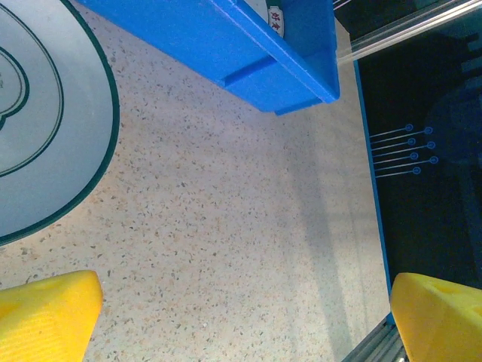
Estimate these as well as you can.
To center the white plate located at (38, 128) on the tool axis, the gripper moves 13cm to the left and 2cm up.
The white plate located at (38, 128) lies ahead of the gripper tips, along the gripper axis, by 11cm.
